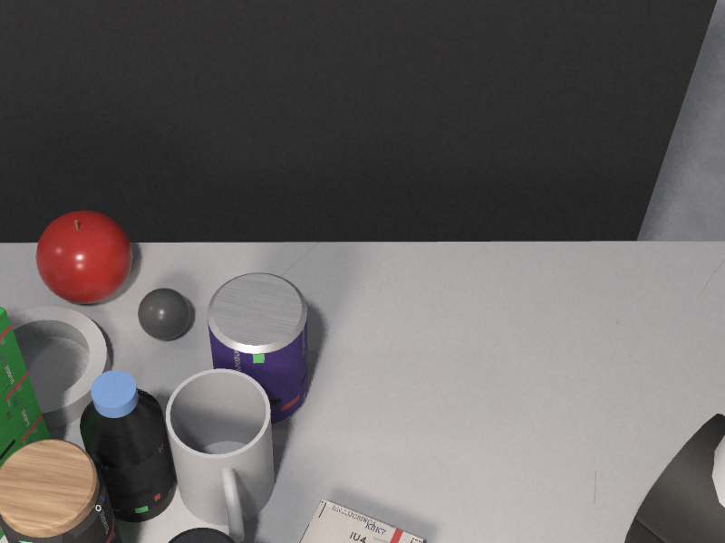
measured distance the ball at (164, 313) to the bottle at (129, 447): 6.8 in.
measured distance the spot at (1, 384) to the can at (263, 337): 7.3 in.
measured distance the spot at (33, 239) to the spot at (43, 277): 19.2 in.
